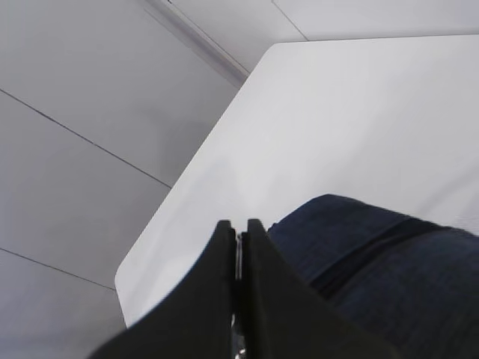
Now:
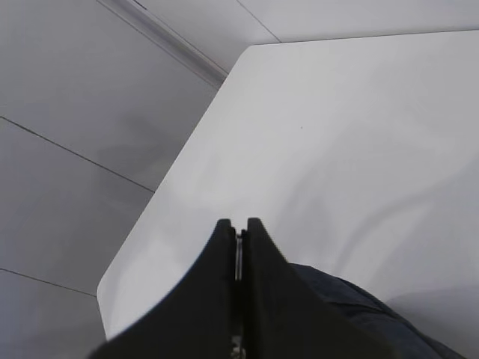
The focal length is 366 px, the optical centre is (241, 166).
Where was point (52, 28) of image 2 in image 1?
[79, 20]
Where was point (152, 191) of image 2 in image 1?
[169, 186]
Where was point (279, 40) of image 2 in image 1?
[307, 39]
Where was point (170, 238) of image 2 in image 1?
[193, 227]
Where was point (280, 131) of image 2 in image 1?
[308, 126]
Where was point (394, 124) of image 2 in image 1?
[428, 120]
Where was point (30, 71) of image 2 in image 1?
[56, 62]
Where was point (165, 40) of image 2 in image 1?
[188, 36]
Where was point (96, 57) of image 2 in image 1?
[121, 51]
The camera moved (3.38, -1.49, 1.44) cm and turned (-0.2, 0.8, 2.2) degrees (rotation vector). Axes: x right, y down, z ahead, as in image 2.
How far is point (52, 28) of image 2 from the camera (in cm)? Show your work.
Match in image 1: (79, 20)
Lens distortion: small
With the camera's turn undone = (79, 20) rotated by (0.2, -0.8, -2.2) degrees = (67, 24)
Shift in x = 67 - 52 = 15 px
Pixels from centre = 67 - 241 = -174 px
Depth = (focal length · move right - pixels from centre · move ahead) / shift = (366 · 3.38 - (-174) · 1.44) / 15 = (1237.08 - (-250.56)) / 15 = 1487.64 / 15 = 99.2 cm
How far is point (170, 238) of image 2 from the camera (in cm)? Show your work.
Match in image 1: (193, 227)
Lens distortion: small
With the camera's turn undone = (193, 227) rotated by (0.2, -0.8, -2.2) degrees = (190, 228)
Shift in x = 190 - 170 = 20 px
Pixels from centre = 190 - 241 = -51 px
Depth = (focal length · move right - pixels from centre · move ahead) / shift = (366 · 3.38 - (-51) · 1.44) / 20 = (1237.08 - (-73.44)) / 20 = 1310.52 / 20 = 65.5 cm
